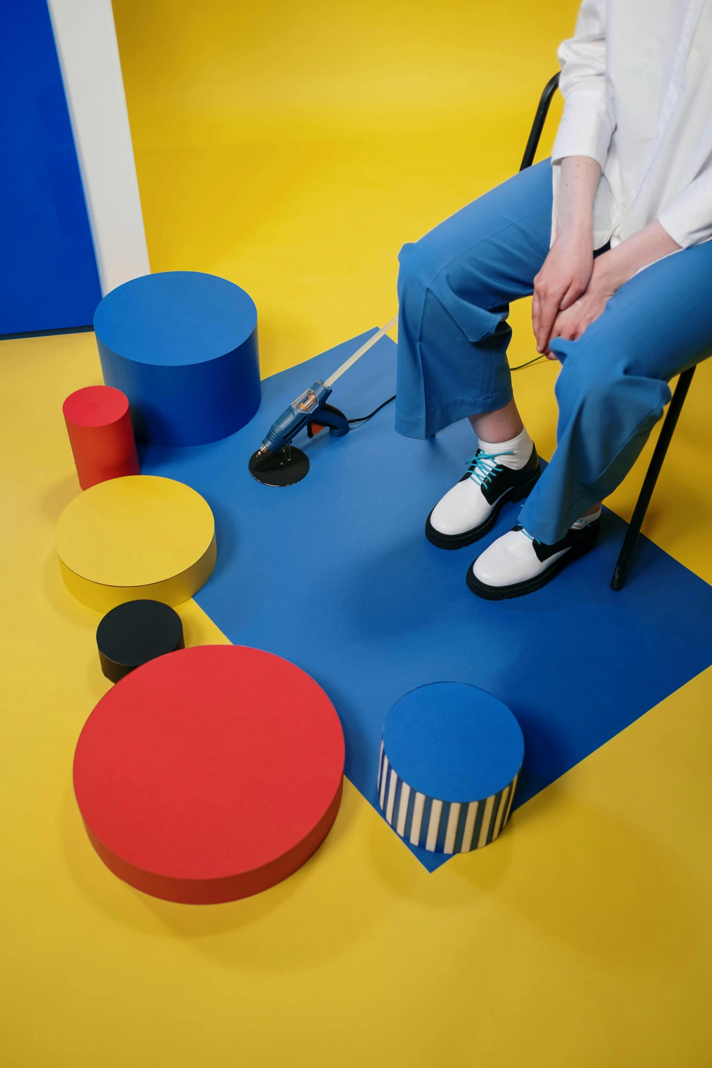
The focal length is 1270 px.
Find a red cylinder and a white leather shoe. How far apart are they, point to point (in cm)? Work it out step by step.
Red cylinder: at (101, 434), depth ≈ 231.9 cm
White leather shoe: at (527, 561), depth ≈ 229.2 cm
Gap across the image ≈ 81.2 cm
Depth gap = 231.9 - 229.2 = 2.7 cm
Distance = √(gap across the image² + depth gap²) = √(81.2² + 2.7²) = 81.2 cm
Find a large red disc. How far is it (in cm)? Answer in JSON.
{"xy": [210, 773], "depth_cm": 193.8}
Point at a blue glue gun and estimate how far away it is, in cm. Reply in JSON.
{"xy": [306, 416], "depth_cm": 247.1}
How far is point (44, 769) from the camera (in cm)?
204.2
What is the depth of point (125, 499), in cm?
232.2
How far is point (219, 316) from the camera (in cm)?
255.5
